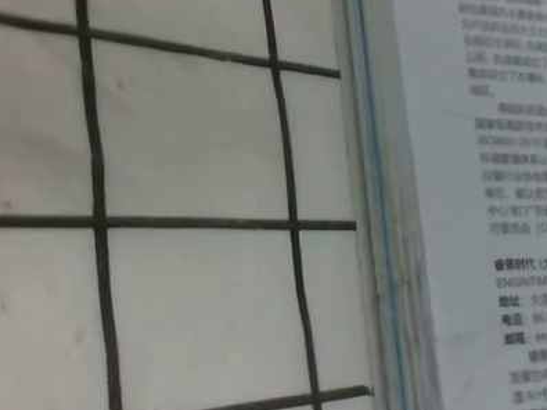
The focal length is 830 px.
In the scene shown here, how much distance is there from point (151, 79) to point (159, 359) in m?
0.071

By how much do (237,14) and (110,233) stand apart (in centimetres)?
7.6

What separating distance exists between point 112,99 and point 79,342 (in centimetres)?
6.0

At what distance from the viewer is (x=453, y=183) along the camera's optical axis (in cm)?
25.8

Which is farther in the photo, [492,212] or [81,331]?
[492,212]

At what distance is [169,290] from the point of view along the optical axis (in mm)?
204

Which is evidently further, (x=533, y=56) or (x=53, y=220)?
(x=533, y=56)

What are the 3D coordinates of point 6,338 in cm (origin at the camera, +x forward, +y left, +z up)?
(17.9, 5.6, -2.8)

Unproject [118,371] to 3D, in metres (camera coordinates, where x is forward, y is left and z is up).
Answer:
(0.193, 0.035, -0.038)

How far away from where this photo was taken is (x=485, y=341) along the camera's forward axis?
0.245 meters

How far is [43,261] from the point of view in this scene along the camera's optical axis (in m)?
0.188

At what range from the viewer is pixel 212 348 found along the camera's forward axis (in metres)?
0.206

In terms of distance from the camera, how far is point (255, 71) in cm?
23.5

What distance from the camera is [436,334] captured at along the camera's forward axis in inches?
9.26

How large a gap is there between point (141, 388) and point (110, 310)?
1.9 centimetres

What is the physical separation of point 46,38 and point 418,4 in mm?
127

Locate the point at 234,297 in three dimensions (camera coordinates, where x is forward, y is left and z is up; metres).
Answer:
(0.214, 0.010, -0.024)

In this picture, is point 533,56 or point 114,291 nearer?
point 114,291

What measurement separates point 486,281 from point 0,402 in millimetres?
146

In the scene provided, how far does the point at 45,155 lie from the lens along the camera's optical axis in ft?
0.639

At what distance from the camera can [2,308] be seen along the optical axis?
0.591 feet
